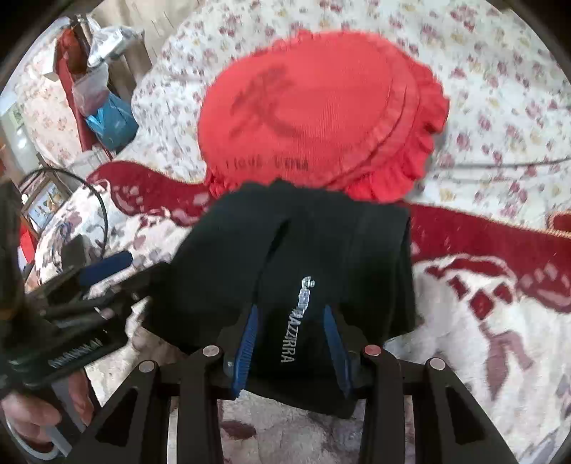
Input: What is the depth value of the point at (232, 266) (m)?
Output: 0.163m
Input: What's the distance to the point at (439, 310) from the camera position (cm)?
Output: 14.5cm
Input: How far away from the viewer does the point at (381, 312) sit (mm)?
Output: 122mm
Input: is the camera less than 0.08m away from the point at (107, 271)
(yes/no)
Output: No
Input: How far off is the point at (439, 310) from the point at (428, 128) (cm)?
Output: 22.9cm
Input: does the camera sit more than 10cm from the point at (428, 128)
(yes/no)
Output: Yes
